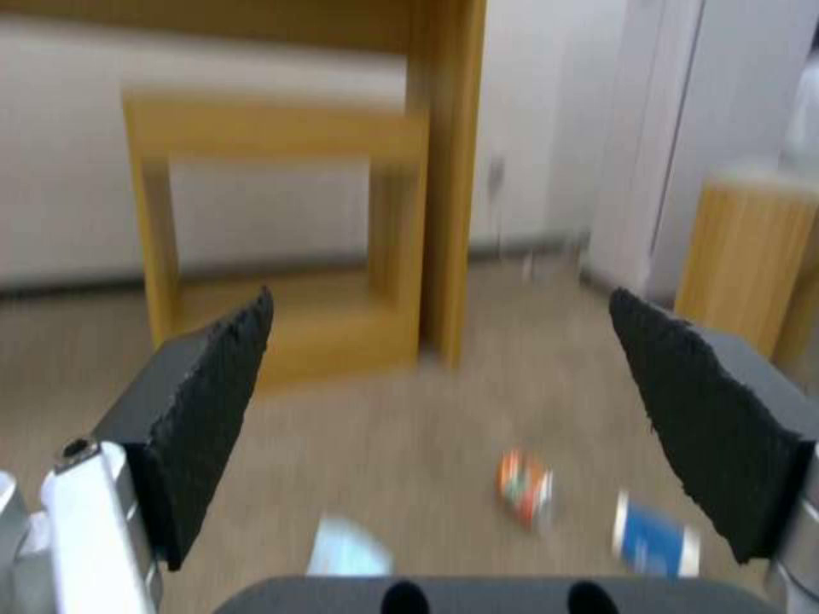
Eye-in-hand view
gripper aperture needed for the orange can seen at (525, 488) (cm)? 9 cm.
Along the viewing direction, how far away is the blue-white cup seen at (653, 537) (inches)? 24 in.
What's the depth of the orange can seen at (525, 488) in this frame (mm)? 690 mm.
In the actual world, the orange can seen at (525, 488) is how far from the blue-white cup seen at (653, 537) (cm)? 19 cm.
